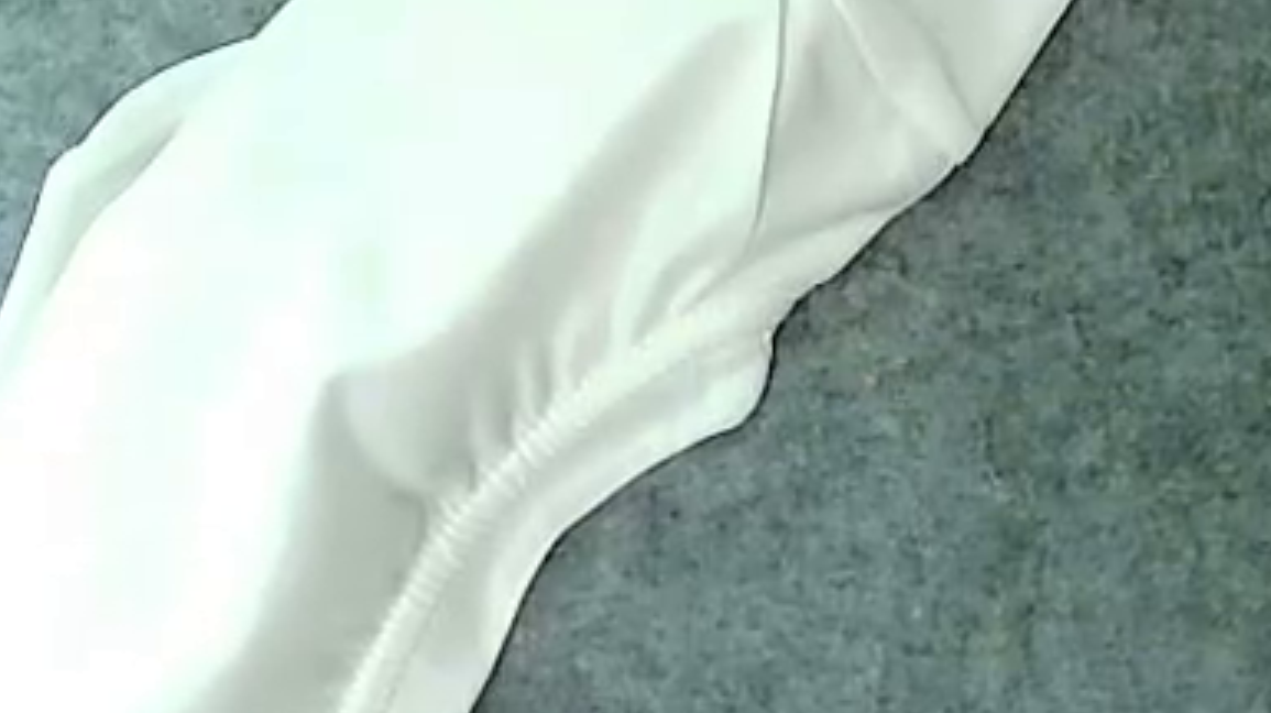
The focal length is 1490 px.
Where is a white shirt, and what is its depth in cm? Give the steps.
Location: (391, 368)
Opposite edges: (93, 128), (563, 533)
Apparent span = √((563 - 93)² + (533 - 128)²) = 620 px
Actual span ≈ 11.9 cm
Distance from the camera = focal length × actual span / apparent span = 1490 × 11.9 / 620 = 28.6 cm
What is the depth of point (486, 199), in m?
0.269
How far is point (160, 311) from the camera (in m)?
0.270
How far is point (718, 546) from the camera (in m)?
0.307
